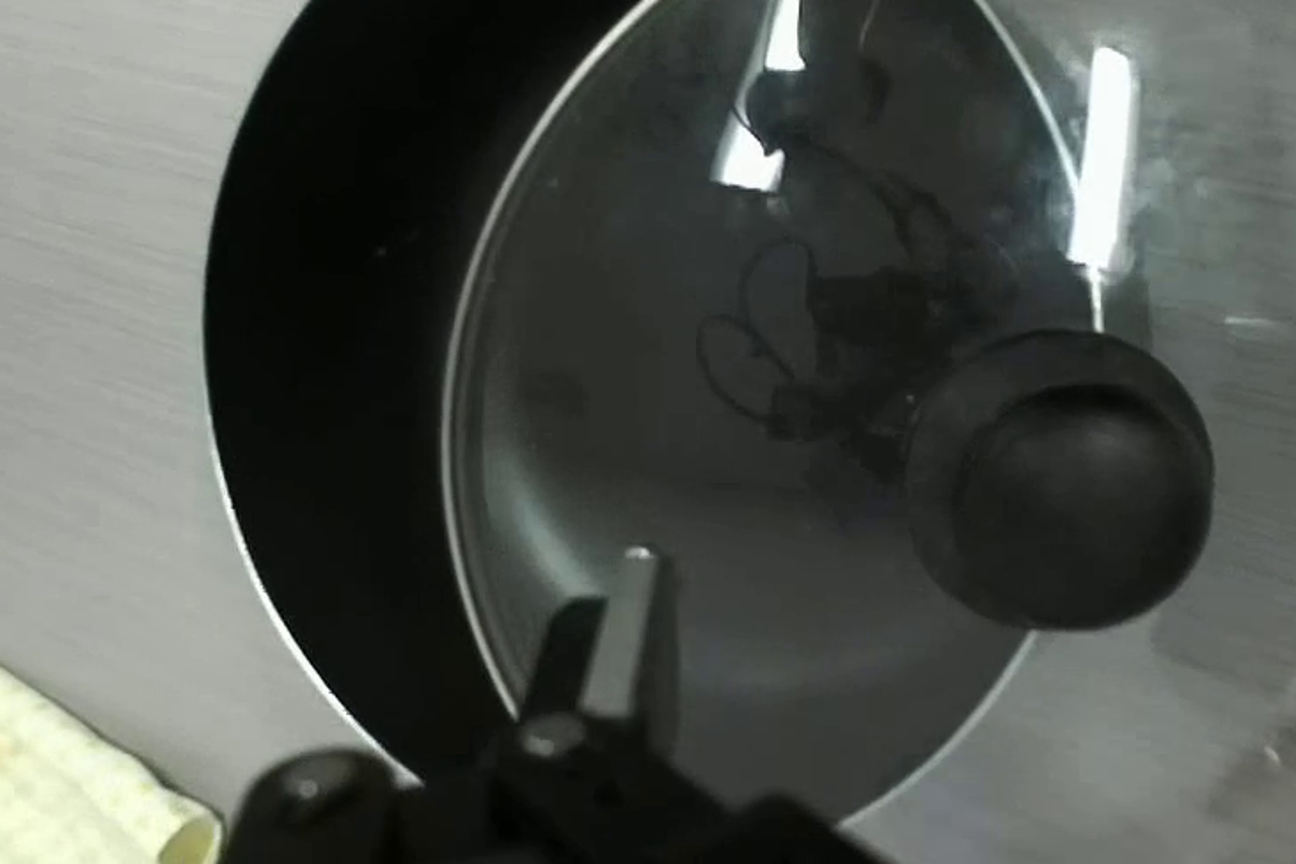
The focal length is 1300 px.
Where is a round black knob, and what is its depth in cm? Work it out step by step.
Location: (1060, 458)
Endpoints: (906, 480), (1211, 480)
Apparent size = 1211 − 906 = 305 px
Real size ≈ 5.5 cm
Depth = focal length × real size / apparent size = 1300 × 5.5 / 305 = 23.4 cm
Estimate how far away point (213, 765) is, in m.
0.526
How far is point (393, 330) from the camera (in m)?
0.417
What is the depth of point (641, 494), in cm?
27.7
